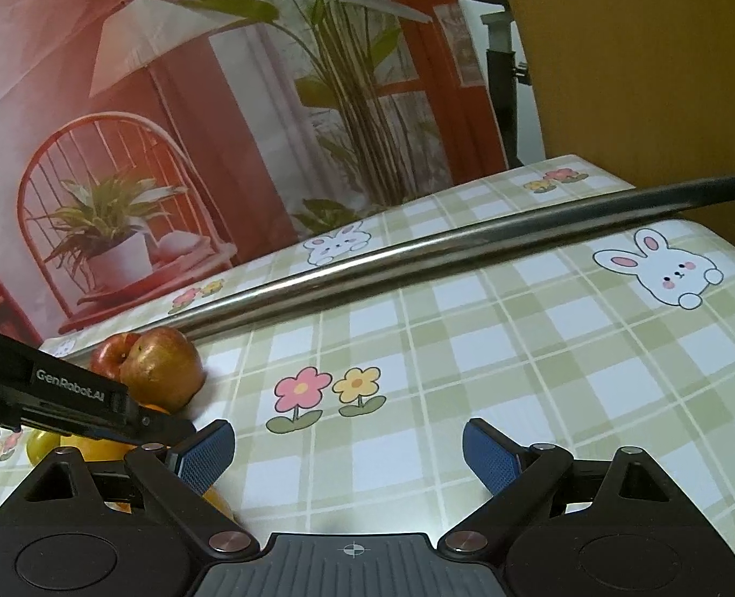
**Question:** Not the pixel distance, the real one: how far is the spot at [286, 175] from the spot at [261, 174]?
Options: 2.2 centimeters | 4.0 centimeters | 1.2 centimeters | 0.7 centimeters
**Answer:** 4.0 centimeters

**Question:** If I'm looking through this camera, how far away is the spot at [178, 178]?
Options: 42.8 centimeters | 60.3 centimeters
**Answer:** 60.3 centimeters

**Question:** Q: distance between the spot at [572, 121] and the spot at [448, 262]?
Options: 30.3 centimeters | 16.4 centimeters
**Answer:** 30.3 centimeters

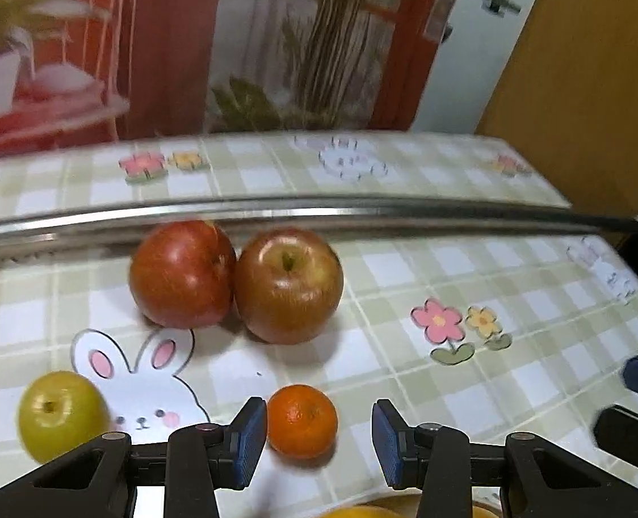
**Question:** Not the pixel distance, the real one: how far is the spot at [172, 7] from the spot at [350, 459]?
Options: 89.1 centimeters | 53.1 centimeters | 31.6 centimeters
**Answer:** 53.1 centimeters

**Question:** If I'm looking through this camera, how far away is the spot at [48, 54]?
Options: 27.9 centimeters | 39.8 centimeters
**Answer:** 39.8 centimeters

**Question:** Q: distance between the spot at [491, 138] and the spot at [114, 409]?
Options: 99.1 centimeters | 63.2 centimeters | 155.4 centimeters
**Answer:** 63.2 centimeters

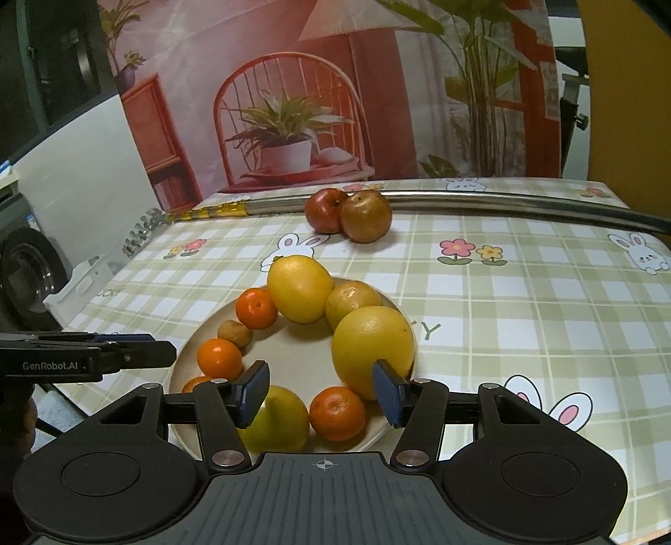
**Question:** Not the pixel distance, the real one: how far is the spot at [590, 284] from the spot at [61, 288]?
Options: 176.8 centimeters | 357.0 centimeters
**Answer:** 176.8 centimeters

**Question:** If I'm looking through this camera, how far away is the spot at [590, 284]?
Options: 10.6 centimeters | 15.8 centimeters | 23.6 centimeters
**Answer:** 23.6 centimeters

**Question:** Q: distance between the spot at [419, 403] and the spot at [218, 359]?
Options: 2.7 centimeters | 9.9 centimeters | 18.8 centimeters | 5.2 centimeters
**Answer:** 18.8 centimeters

